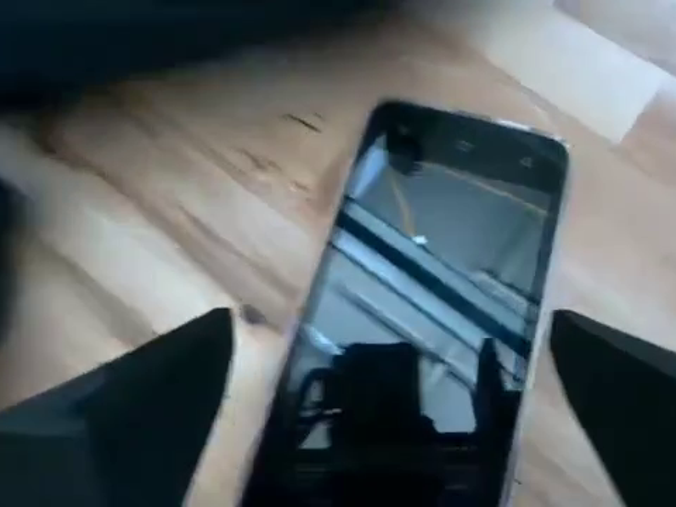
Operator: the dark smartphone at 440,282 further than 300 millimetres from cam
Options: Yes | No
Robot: No
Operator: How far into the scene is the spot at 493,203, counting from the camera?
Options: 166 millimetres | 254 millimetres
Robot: 166 millimetres
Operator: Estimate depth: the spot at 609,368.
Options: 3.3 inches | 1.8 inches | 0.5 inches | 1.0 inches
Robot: 3.3 inches
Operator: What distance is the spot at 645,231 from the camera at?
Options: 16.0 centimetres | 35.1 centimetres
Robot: 16.0 centimetres
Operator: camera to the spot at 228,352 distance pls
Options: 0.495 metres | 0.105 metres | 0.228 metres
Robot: 0.105 metres
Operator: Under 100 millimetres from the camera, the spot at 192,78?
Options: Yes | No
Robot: No
